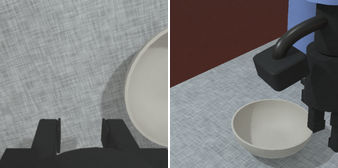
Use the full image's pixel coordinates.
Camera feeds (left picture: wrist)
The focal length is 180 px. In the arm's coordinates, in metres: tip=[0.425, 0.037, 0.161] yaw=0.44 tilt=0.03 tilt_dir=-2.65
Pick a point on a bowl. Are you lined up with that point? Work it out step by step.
Bowl: at (162, 87)
Where the gripper would land: (78, 90)
Offset right in the image ≈ 0.098 m
Offset up in the image ≈ 0.007 m
Image right, in the arm's axes = (cos(yaw), sin(yaw)) = (cos(0.44), sin(0.44)) = (0.905, 0.426)
Image up, in the arm's axes = (-sin(yaw), cos(yaw)) = (-0.426, 0.905)
Move = offset right × image right + offset up × image up = 0.098 × (0.905, 0.426) + 0.007 × (-0.426, 0.905) = (0.086, 0.048) m
Goal = tip + move = (0.425, 0.037) + (0.086, 0.048) = (0.511, 0.085) m
Distance to move = √(0.086² + 0.048²) = 0.098 m
Lined up (within 0.02 m)? 0.098 ≥ 0.02, so no
